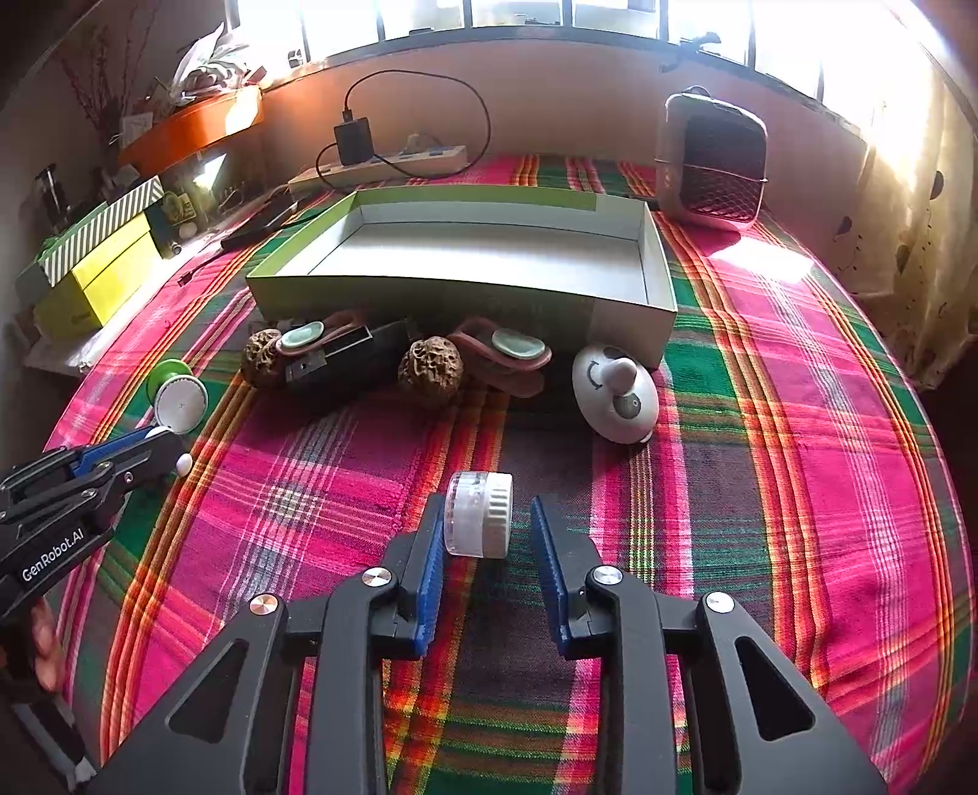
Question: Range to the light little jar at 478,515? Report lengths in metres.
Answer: 0.108 m.

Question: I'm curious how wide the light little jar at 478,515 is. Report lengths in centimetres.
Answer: 2.0 cm.

